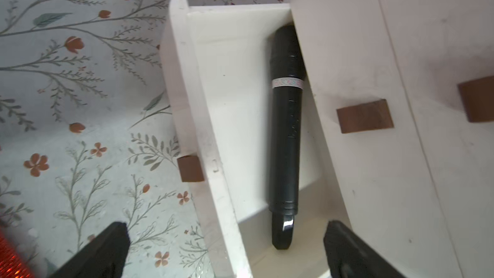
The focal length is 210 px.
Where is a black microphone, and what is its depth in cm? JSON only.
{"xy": [288, 71], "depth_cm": 23.7}
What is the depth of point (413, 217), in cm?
15.7
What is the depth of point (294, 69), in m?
0.237
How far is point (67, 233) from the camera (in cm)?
18.0
